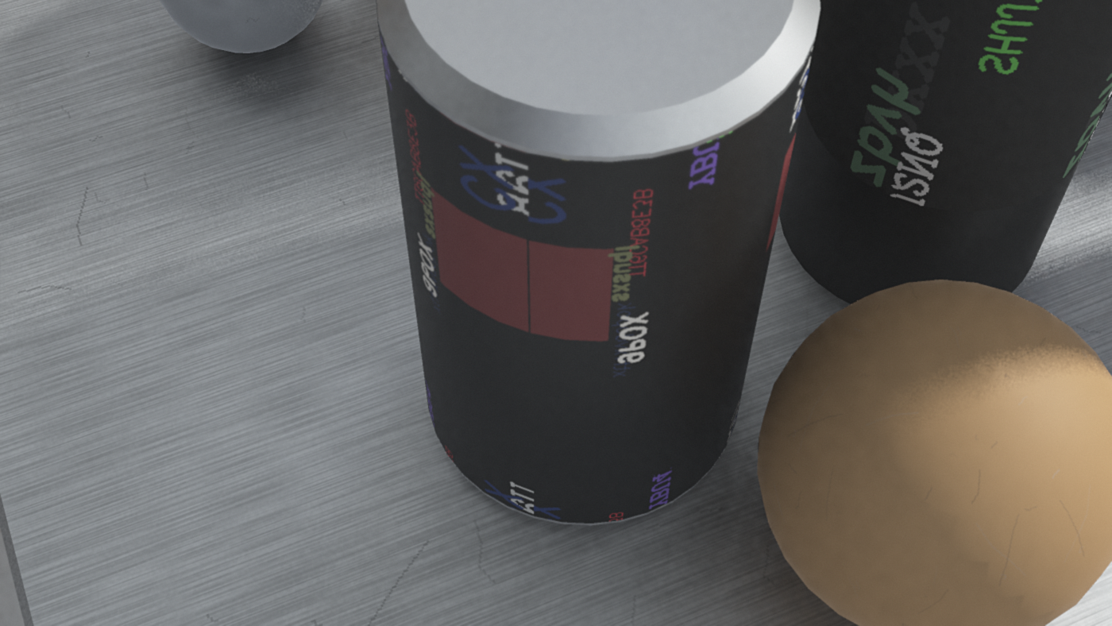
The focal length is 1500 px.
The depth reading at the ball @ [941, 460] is 9.5 inches.
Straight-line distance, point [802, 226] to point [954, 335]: 3.3 inches.
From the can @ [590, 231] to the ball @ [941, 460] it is 2.8 inches.
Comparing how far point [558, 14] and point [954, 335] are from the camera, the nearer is point [558, 14].
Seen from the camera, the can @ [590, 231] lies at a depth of 8.6 inches.
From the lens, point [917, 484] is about 9.6 inches away.
